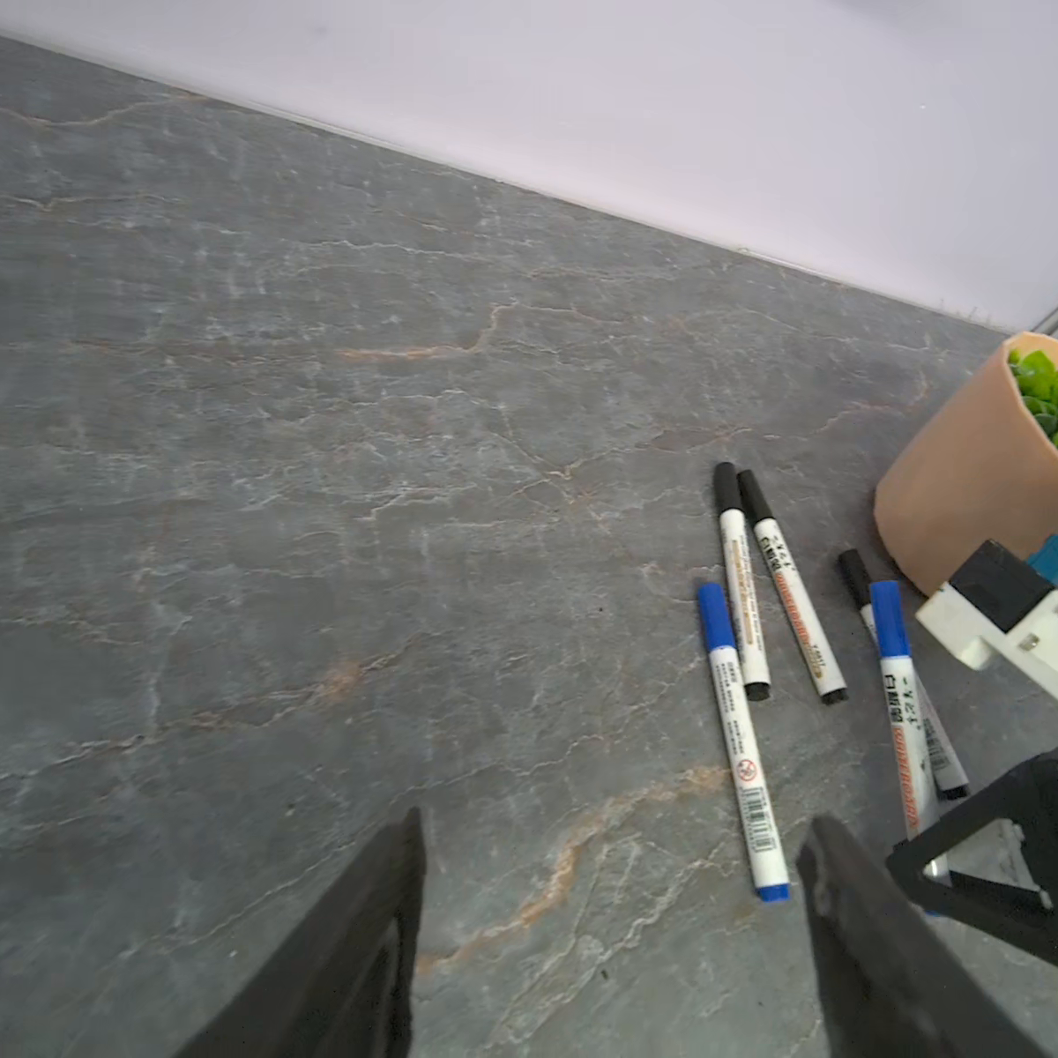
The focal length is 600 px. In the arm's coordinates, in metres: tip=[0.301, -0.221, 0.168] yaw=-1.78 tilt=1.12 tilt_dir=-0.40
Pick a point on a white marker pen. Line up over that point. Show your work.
White marker pen: pixel (801, 614)
Going straight down, the gripper lands at: (432, 930)
Gap right in the image ≈ 0.178 m
Gap up in the image ≈ 0.138 m
Image right, in the arm's axes = (cos(yaw), sin(yaw)) = (cos(-1.78), sin(-1.78)) = (-0.208, -0.978)
Image up, in the arm's axes = (-sin(yaw), cos(yaw)) = (0.978, -0.208)
Move = gap right · image right + gap up · image up = 0.178 · (-0.208, -0.978) + 0.138 · (0.978, -0.208) = (0.098, -0.203) m
Goal = tip + move = (0.301, -0.221) + (0.098, -0.203) = (0.399, -0.424) m
Length of the move = √(0.098² + (-0.203)²) = 0.225 m
Lined up before the move (within 0.02 m)? 0.225 ≥ 0.02, so no
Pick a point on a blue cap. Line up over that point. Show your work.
Blue cap: pixel (883, 592)
Going straight down, the gripper lands at: (432, 930)
Gap right in the image ≈ 0.204 m
Gap up in the image ≈ 0.137 m
Image right, in the arm's axes = (cos(yaw), sin(yaw)) = (cos(-1.78), sin(-1.78)) = (-0.208, -0.978)
Image up, in the arm's axes = (-sin(yaw), cos(yaw)) = (0.978, -0.208)
Move = gap right · image right + gap up · image up = 0.204 · (-0.208, -0.978) + 0.137 · (0.978, -0.208) = (0.092, -0.228) m
Goal = tip + move = (0.301, -0.221) + (0.092, -0.228) = (0.393, -0.449) m
Length of the move = √(0.092² + (-0.228)²) = 0.246 m
Lined up before the move (within 0.02 m)? 0.246 ≥ 0.02, so no
